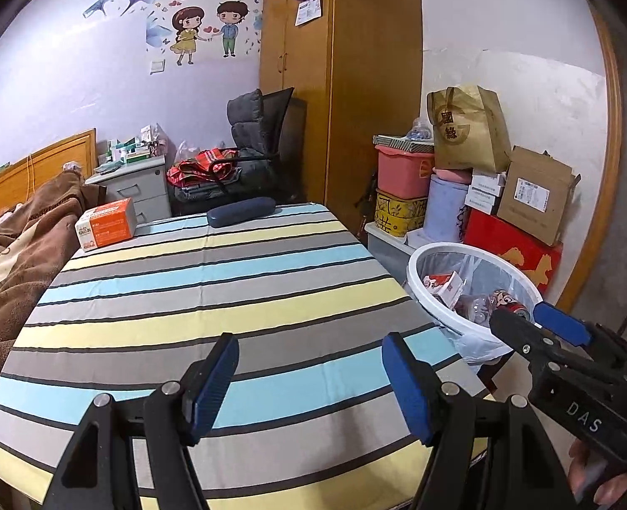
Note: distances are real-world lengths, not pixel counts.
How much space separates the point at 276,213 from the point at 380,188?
2.275 feet

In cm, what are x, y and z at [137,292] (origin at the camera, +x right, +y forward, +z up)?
(-23.9, 28.9, -4.8)

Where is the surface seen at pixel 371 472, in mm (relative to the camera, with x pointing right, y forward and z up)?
(42, 129, -151)

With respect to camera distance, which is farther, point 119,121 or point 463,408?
point 119,121

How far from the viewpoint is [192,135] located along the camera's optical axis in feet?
4.32

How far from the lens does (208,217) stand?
0.47 m

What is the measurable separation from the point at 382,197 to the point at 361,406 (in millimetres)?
1016

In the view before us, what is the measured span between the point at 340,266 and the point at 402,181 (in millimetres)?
750

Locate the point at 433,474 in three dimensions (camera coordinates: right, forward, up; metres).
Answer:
(0.029, 0.039, -0.050)

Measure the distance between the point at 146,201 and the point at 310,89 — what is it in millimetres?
847

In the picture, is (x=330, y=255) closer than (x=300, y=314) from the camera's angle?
No

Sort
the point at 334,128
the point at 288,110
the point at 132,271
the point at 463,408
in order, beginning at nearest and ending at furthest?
the point at 463,408
the point at 132,271
the point at 334,128
the point at 288,110

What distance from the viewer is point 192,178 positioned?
0.86 meters

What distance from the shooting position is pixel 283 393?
0.19 metres

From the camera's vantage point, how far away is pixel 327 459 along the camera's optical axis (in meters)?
0.14

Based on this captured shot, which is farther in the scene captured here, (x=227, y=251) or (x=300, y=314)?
(x=227, y=251)

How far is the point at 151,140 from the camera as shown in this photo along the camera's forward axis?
107.6 cm

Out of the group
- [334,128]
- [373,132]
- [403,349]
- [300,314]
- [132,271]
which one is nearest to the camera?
[403,349]

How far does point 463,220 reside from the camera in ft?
2.93

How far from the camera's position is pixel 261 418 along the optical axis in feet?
0.55

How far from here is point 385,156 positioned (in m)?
0.99

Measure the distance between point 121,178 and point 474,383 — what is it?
125.3 centimetres

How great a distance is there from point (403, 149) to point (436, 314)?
31.76 inches
